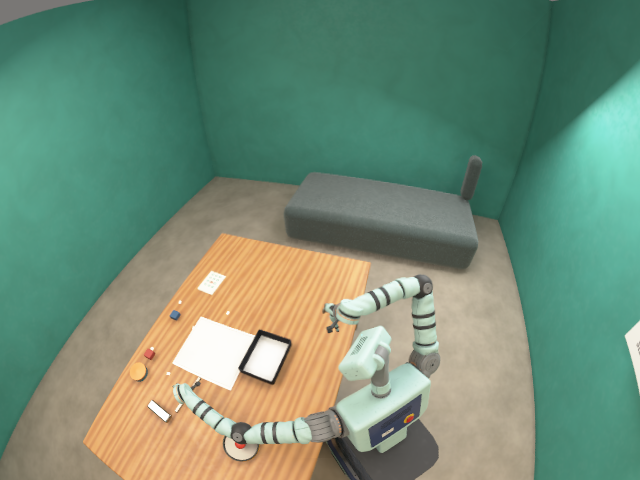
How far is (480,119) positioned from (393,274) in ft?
6.561

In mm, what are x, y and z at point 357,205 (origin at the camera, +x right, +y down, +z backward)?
(376, -346, -2761)

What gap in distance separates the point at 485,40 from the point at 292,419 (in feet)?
11.411

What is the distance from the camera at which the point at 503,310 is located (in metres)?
2.204

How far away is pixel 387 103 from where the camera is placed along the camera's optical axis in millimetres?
2799

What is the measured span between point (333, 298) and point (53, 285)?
8.623ft

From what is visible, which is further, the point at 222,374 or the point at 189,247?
the point at 189,247

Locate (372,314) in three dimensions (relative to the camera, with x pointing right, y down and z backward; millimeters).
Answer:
(447, 634, -2284)

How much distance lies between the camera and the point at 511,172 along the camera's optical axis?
2789 millimetres

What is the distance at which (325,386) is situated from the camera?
1143 mm

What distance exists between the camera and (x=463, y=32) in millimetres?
2005

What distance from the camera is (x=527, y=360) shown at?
1.783 meters

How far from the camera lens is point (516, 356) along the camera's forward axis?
1.833 m

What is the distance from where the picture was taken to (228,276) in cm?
165.4

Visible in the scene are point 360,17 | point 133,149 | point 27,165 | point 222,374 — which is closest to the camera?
point 222,374

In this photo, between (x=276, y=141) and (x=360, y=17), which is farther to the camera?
(x=276, y=141)

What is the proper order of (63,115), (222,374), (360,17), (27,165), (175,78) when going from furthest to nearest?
1. (175,78)
2. (360,17)
3. (63,115)
4. (27,165)
5. (222,374)

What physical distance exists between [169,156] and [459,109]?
354.4 cm

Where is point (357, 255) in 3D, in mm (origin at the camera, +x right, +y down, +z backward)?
(383, 158, -2824)

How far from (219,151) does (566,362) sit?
4.722m

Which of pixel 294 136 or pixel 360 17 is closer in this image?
pixel 360 17

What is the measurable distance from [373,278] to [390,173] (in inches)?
58.33

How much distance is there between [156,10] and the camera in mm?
2047
